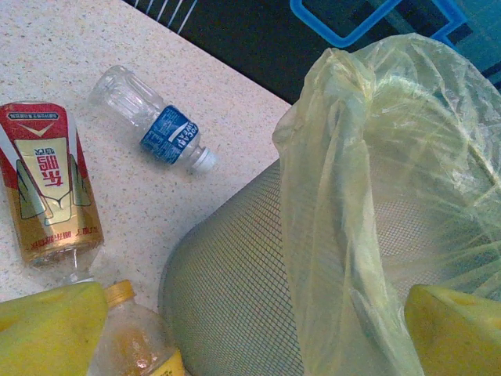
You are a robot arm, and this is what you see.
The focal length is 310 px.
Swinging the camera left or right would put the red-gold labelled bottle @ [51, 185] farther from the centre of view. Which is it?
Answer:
right
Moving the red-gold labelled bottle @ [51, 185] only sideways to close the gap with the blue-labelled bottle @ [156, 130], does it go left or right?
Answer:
right
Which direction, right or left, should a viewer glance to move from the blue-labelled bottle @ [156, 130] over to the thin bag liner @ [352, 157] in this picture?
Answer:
right
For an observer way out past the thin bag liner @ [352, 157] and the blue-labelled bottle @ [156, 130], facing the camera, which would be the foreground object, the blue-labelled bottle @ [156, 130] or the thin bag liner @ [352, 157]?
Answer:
the blue-labelled bottle
